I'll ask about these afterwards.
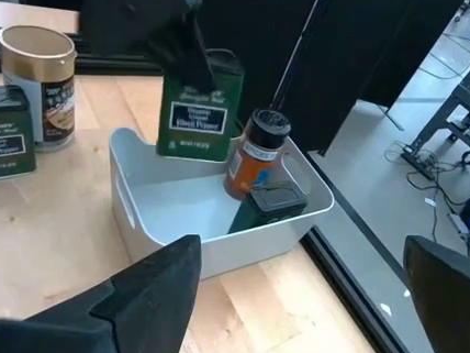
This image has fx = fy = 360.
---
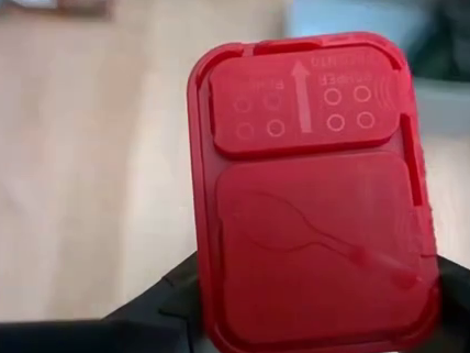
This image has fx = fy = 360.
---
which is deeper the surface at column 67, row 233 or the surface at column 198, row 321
surface at column 67, row 233
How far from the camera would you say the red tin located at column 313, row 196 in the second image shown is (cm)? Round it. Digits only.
7
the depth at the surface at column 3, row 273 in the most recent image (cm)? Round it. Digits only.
27
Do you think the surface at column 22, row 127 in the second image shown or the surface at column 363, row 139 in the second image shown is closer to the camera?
surface at column 363, row 139 in the second image shown
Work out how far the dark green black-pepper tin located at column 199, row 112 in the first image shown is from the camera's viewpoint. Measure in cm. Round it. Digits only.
28
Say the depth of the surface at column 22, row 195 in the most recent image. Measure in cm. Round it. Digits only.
28
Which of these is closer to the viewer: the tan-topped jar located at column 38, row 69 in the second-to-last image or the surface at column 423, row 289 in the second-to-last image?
surface at column 423, row 289 in the second-to-last image
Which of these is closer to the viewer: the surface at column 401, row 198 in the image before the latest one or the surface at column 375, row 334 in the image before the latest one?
surface at column 375, row 334 in the image before the latest one
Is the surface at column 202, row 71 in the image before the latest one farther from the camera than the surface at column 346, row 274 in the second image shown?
Yep
